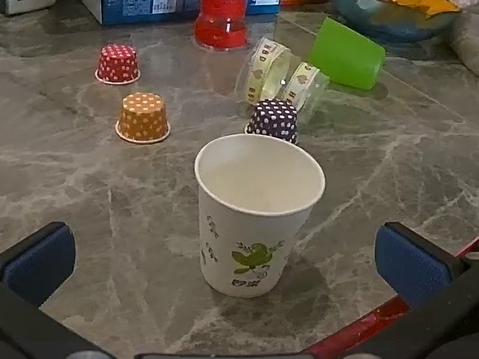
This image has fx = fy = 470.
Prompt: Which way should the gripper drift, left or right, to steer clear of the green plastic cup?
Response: left

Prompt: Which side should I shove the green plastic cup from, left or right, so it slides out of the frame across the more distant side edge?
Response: right

